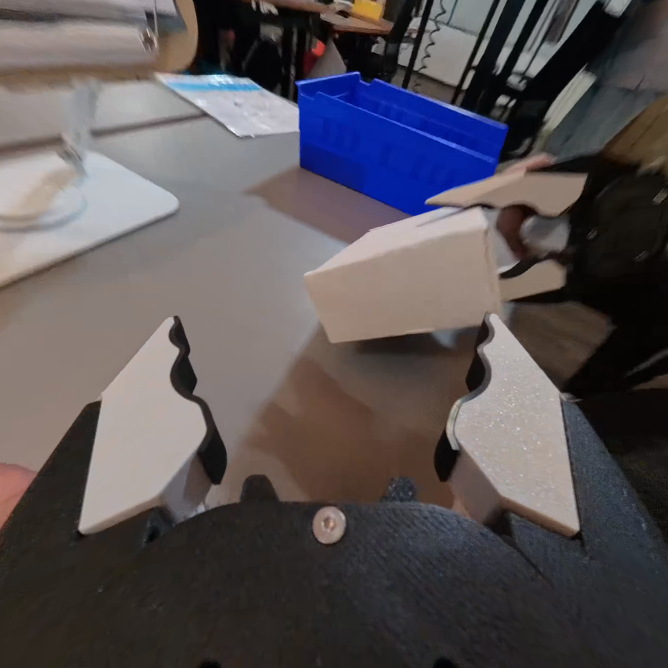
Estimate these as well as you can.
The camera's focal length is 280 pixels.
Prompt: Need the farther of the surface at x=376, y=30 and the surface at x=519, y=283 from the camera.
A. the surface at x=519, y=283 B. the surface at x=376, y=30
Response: B

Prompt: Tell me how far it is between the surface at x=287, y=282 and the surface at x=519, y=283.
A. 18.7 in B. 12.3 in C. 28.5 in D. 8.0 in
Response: D

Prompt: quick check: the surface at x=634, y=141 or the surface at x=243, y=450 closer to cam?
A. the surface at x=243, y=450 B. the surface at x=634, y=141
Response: A

